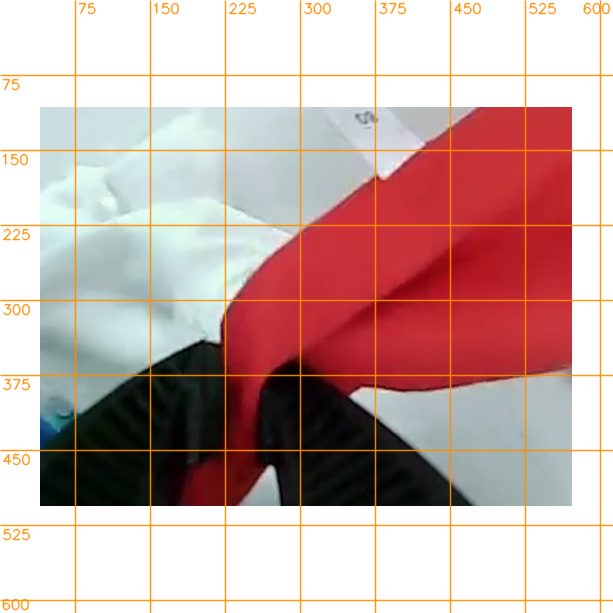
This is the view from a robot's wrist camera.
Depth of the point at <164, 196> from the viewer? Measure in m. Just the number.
0.318
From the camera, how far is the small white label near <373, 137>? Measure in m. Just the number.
0.299
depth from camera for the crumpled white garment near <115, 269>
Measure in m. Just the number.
0.309
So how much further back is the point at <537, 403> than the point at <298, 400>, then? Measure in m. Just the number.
0.175
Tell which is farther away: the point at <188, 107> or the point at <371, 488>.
point at <188, 107>
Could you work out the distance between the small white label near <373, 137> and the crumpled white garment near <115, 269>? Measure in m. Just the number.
0.119
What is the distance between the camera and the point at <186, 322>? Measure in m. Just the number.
0.296
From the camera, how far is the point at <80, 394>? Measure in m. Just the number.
0.330
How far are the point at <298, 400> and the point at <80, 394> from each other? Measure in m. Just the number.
0.233
